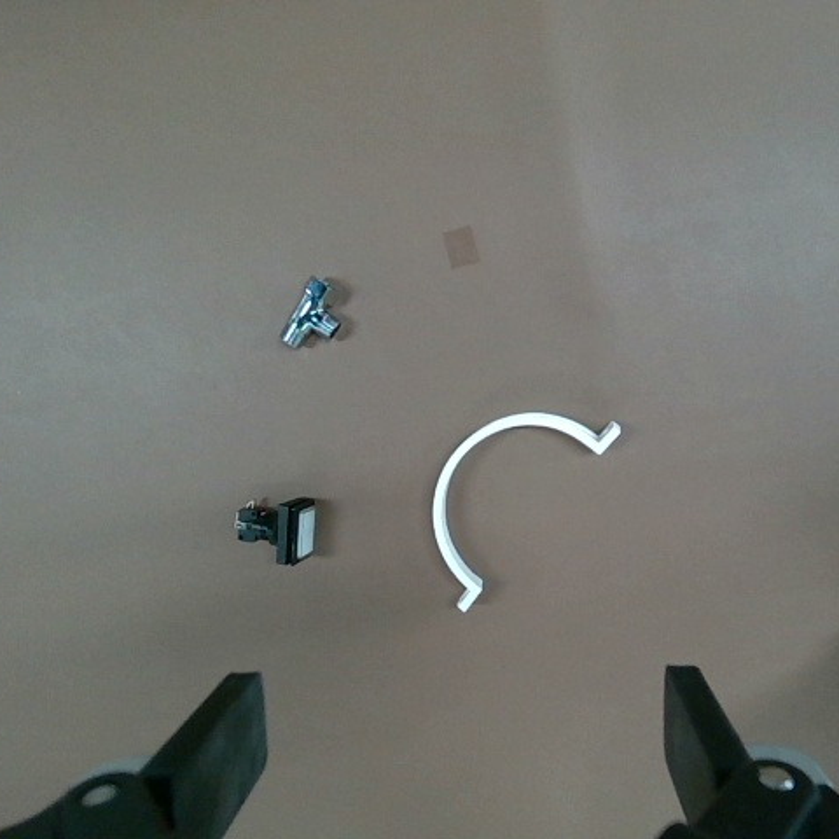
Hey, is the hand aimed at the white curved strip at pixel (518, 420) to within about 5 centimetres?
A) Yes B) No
A
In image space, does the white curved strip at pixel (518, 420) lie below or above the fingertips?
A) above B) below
A
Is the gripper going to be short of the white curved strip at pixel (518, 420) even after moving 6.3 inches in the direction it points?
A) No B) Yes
B
